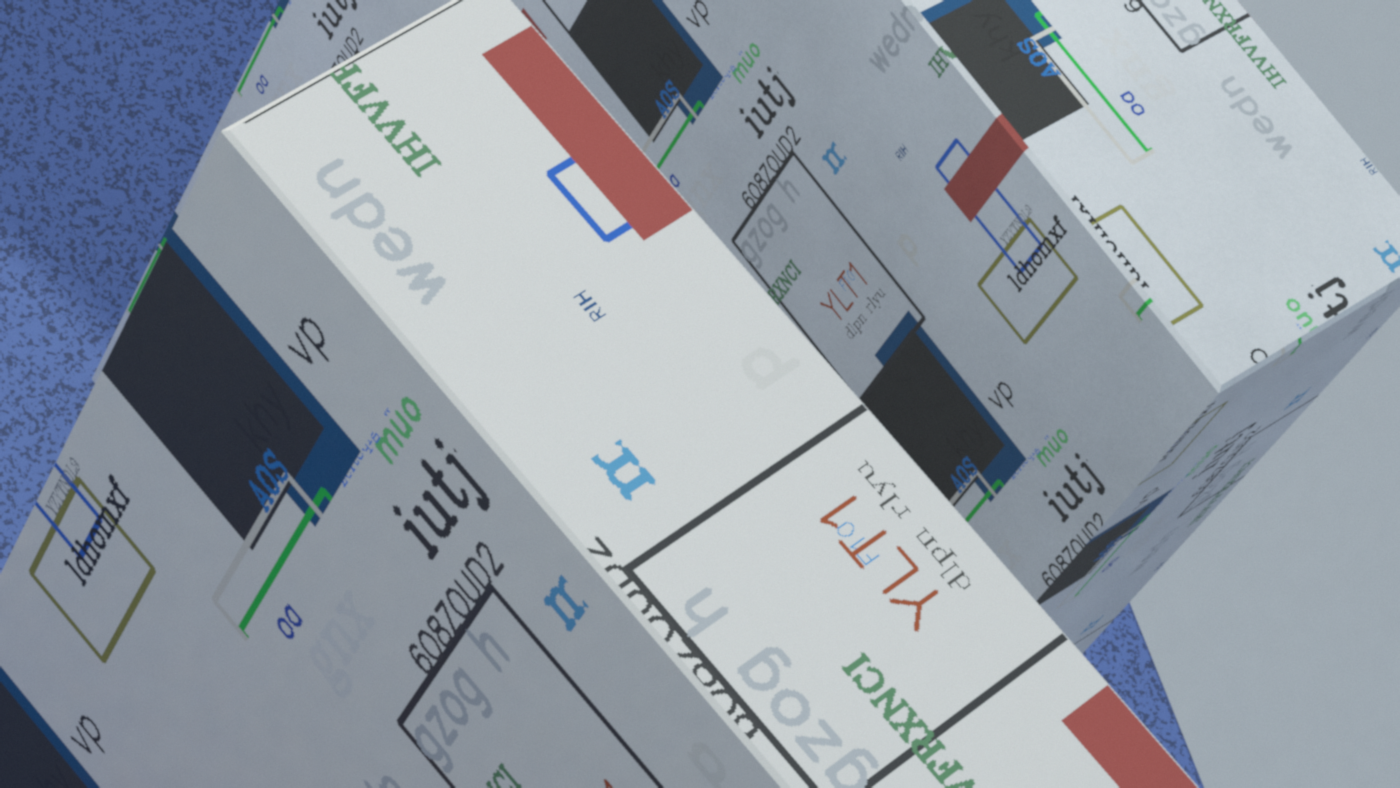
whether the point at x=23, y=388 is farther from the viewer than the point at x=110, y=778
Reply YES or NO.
YES
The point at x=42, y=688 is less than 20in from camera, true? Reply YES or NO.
NO
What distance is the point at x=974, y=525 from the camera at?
about 32.5in
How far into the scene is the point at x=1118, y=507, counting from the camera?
about 31.3in
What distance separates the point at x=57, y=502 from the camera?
about 31.1in
